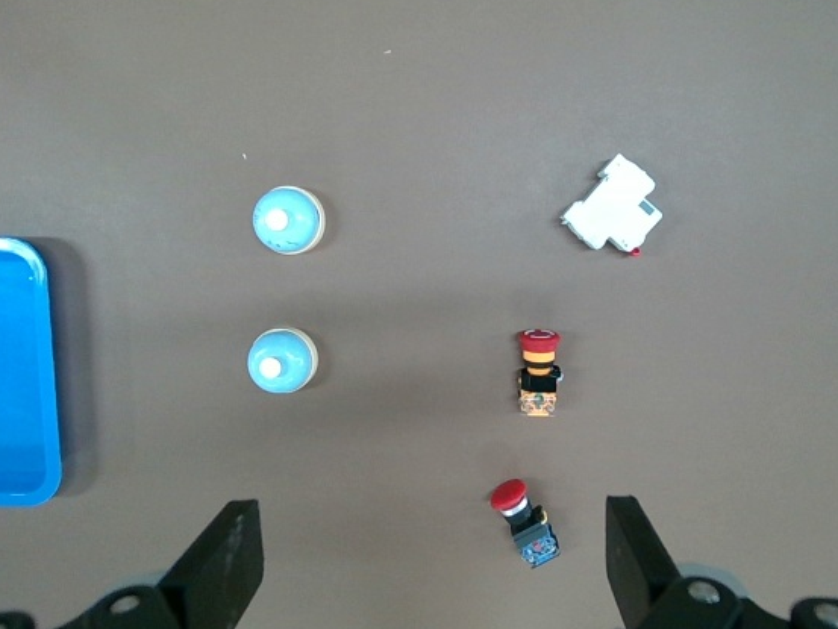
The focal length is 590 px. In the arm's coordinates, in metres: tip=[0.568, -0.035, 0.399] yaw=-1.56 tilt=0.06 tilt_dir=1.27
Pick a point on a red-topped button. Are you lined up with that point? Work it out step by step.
Red-topped button: pixel (509, 493)
Spot straight below the gripper: (481, 316)
Error right in the picture ~ 0.026 m
Error up in the picture ~ -0.170 m
Picture right, in the arm's axes = (cos(yaw), sin(yaw)) = (cos(-1.56), sin(-1.56)) = (0.011, -1.000)
Picture up, in the arm's axes = (-sin(yaw), cos(yaw)) = (1.000, 0.011)
Move = error right * picture right + error up * picture up = 0.026 * (0.011, -1.000) + (-0.170) * (1.000, 0.011) = (-0.170, -0.028) m
Goal = tip + move = (0.568, -0.035) + (-0.170, -0.028) = (0.398, -0.063) m
Length of the move = sqrt((-0.170)**2 + (-0.028)**2) = 0.172 m
Lined up (within 0.02 m)? 0.172 >= 0.02, so no
